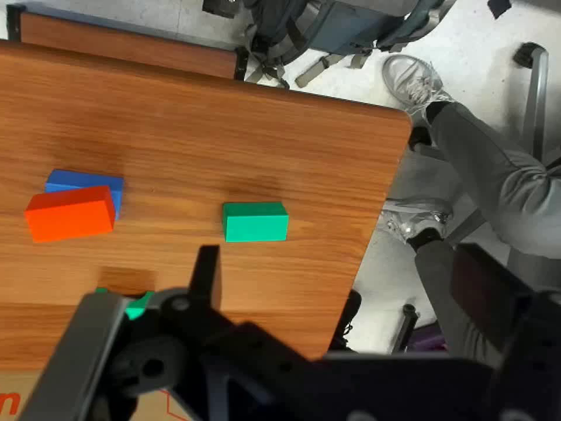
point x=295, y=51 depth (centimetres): 86.1
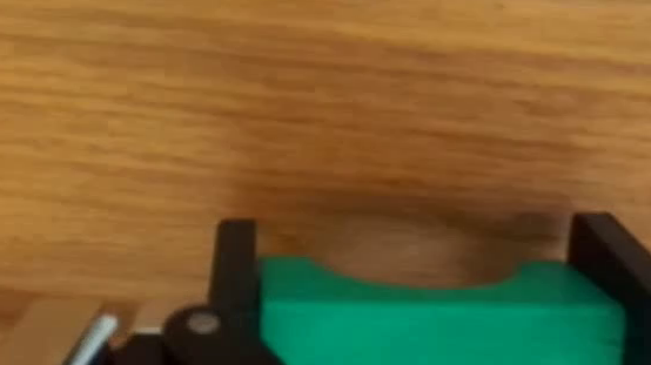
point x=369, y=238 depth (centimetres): 17.8
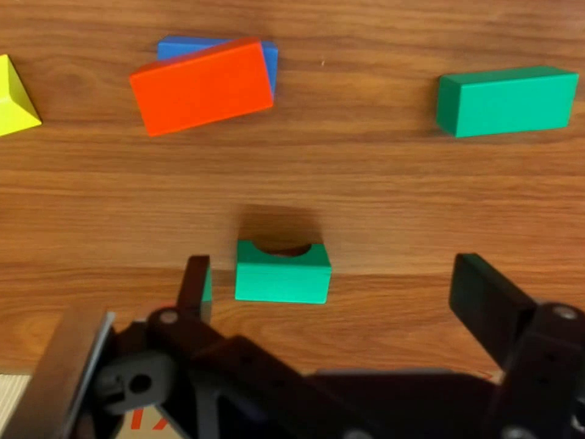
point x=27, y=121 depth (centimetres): 24.6
